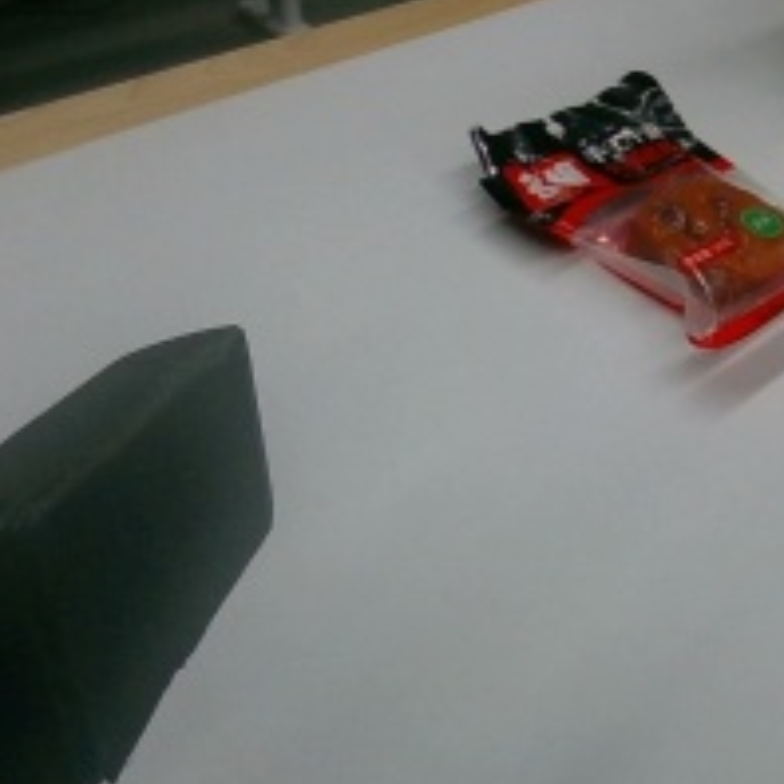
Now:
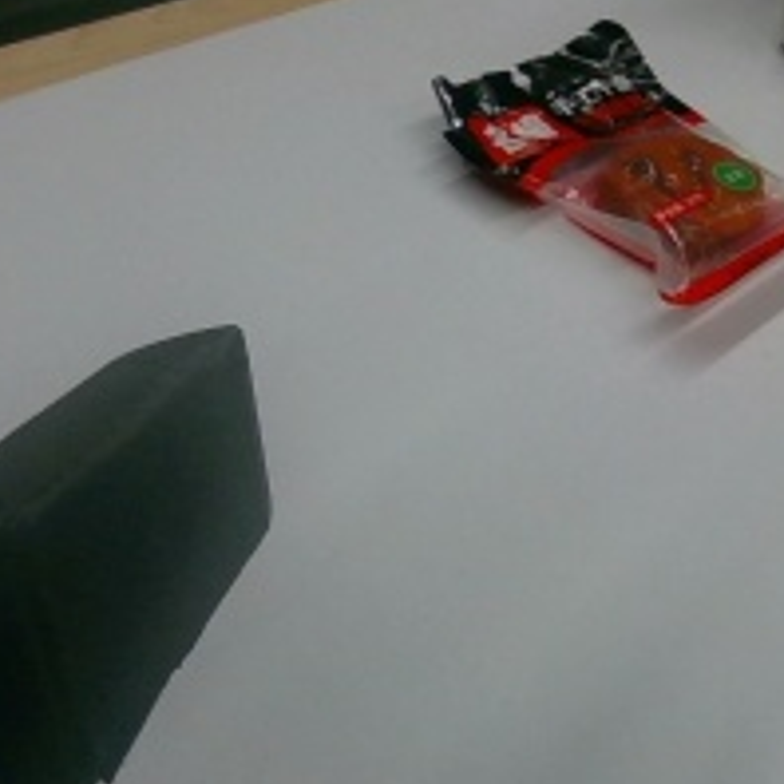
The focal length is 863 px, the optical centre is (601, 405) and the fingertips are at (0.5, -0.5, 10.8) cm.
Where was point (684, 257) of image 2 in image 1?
[711, 301]
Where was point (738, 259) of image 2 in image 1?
[766, 303]
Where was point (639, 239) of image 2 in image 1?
[667, 283]
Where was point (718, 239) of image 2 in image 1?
[746, 283]
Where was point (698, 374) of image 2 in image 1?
[726, 414]
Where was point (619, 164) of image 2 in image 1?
[649, 210]
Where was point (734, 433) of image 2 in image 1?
[760, 473]
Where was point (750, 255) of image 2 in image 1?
[777, 299]
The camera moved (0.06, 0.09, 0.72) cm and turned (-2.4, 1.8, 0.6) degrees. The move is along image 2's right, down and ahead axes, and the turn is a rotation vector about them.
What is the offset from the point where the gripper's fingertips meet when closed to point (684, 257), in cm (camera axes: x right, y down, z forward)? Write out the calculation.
Match in image 1: (711, 301)
Lens distortion: small
Without the rotation = (711, 301) rotated by (2.4, -1.8, -0.6) degrees = (683, 264)
Shift in y = 264 − 257 = 7 px, too small to triangulate
Estimated depth ≈ 29.5 cm
Right of the camera = (x − centre x) × depth / focal length = (684 − 601) × 29.5 / 863 = 2.8 cm
Down from the camera = (y − centre y) × depth / focal length = (257 − 405) × 29.5 / 863 = -5.1 cm
Offset = (right, down, depth) − fingertips = (2.8, -5.1, 29.5) − (0.5, -0.5, 10.8) = (2.3, -4.6, 18.7) cm
Between the fingers? no
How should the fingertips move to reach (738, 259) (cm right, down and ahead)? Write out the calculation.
Match in image 1: (766, 303)
Lens distortion: small
Without the rotation = (766, 303) rotated by (2.4, -1.8, -0.6) degrees = (738, 265)
Shift in y = 265 − 259 = 6 px, too small to triangulate
Estimated depth ≈ 30.2 cm
Right of the camera = (x − centre x) × depth / focal length = (738 − 601) × 30.2 / 863 = 4.8 cm
Down from the camera = (y − centre y) × depth / focal length = (259 − 405) × 30.2 / 863 = -5.1 cm
Offset = (right, down, depth) − fingertips = (4.8, -5.1, 30.2) − (0.5, -0.5, 10.8) = (4.3, -4.6, 19.4) cm
Between the fingers? no
